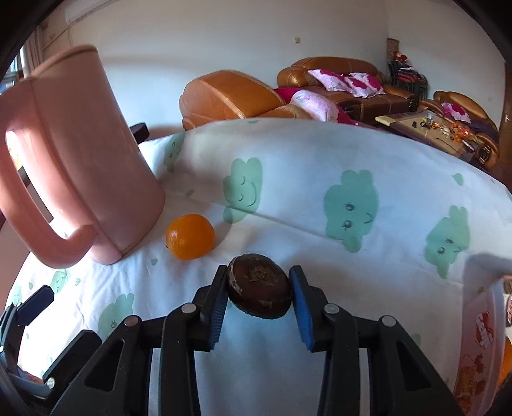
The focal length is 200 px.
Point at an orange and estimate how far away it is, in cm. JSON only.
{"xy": [189, 236], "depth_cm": 14.7}
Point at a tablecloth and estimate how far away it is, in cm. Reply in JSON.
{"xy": [320, 224], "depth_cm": 15.8}
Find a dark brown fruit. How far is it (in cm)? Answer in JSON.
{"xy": [259, 294], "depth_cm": 9.4}
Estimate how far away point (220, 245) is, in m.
0.17
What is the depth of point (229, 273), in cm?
10.4
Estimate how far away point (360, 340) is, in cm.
6.1
